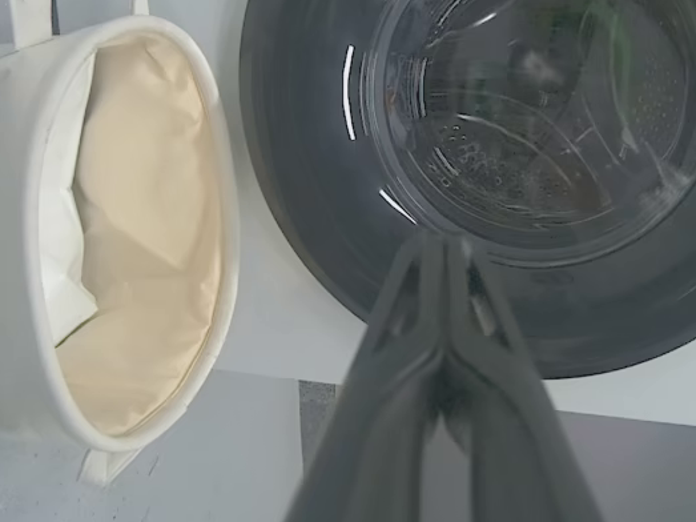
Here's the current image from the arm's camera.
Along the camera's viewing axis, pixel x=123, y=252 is 25.3 inches out.
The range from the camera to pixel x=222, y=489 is 47.3 inches.
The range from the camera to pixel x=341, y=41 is 21.4 inches.
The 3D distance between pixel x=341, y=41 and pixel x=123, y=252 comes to 11.1 inches.
